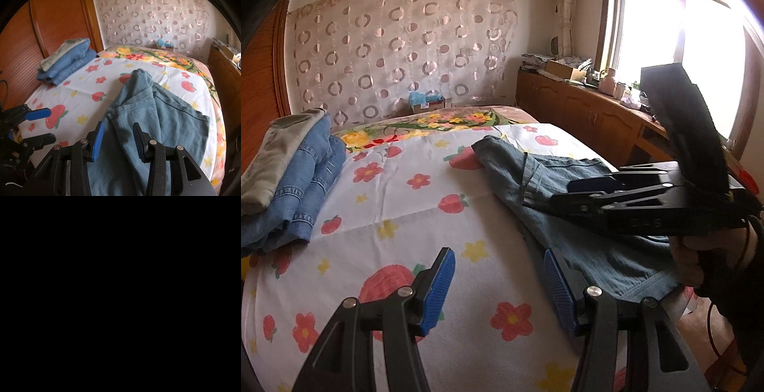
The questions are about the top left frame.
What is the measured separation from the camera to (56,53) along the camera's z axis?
0.288 metres

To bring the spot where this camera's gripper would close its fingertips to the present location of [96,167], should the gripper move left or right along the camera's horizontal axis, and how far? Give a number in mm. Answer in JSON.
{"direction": "left", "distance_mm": 36}

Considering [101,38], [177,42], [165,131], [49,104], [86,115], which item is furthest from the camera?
[101,38]

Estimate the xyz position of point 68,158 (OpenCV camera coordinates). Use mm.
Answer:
(-44, 52, 61)

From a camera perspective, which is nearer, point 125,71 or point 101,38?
point 125,71

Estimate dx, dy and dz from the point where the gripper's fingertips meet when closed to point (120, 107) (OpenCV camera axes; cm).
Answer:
(0.3, -2.3, 2.8)

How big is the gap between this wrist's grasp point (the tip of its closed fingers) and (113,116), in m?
0.026

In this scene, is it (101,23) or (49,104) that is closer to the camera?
(49,104)

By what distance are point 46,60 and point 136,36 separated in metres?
1.870

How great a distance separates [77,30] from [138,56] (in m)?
0.822

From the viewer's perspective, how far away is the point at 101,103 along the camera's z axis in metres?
0.214

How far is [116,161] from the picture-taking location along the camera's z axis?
11.5 cm

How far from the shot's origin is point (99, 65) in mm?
354

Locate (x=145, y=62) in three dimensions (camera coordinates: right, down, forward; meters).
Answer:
(0.104, -0.140, 0.321)

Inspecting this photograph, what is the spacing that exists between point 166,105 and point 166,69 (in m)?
0.170

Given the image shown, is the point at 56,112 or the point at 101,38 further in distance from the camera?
the point at 101,38

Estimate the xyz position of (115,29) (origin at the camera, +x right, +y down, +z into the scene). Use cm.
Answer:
(-4.8, -155.5, 161.6)

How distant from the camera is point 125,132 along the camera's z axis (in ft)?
0.428

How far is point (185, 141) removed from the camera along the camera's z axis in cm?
12.0

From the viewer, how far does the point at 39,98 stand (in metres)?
0.280

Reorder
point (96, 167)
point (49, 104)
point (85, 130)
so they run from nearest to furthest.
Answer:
point (96, 167), point (85, 130), point (49, 104)

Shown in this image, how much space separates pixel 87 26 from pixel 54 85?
1.096m

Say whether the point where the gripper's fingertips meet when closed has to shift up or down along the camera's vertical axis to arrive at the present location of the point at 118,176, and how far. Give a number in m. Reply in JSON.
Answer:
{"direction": "down", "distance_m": 0.074}

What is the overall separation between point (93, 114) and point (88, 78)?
0.501ft

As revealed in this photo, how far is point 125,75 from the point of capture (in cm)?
28.1

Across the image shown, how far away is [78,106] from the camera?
218mm
